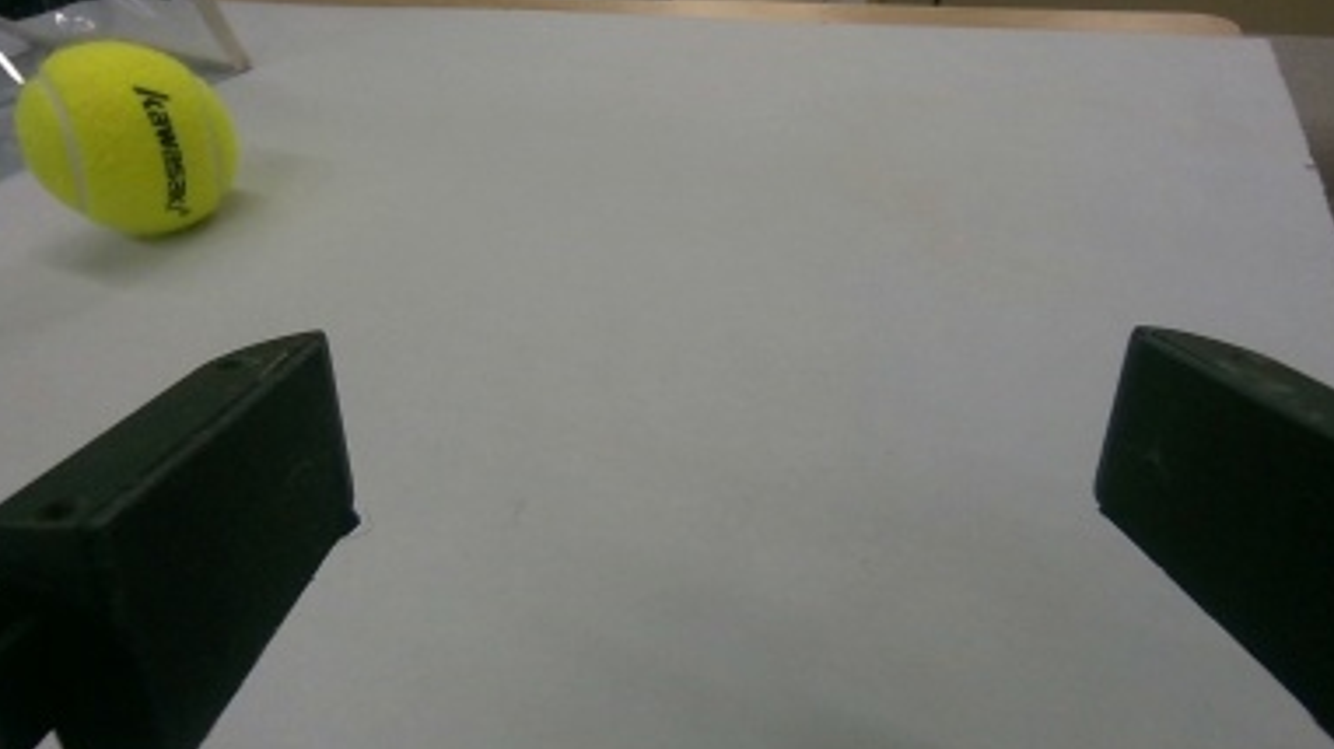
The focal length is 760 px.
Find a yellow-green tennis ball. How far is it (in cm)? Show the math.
Pixel: (124, 131)
Edge pixels: (85, 210), (170, 57)
Size in the image = √((170 - 85)² + (210 - 57)²) = 175 px
Physical size ≈ 6.2 cm
Distance = focal length × physical size / size in the image = 760 × 6.2 / 175 = 26.9 cm
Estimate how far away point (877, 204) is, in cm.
25.5
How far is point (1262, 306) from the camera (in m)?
0.195
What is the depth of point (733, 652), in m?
0.141
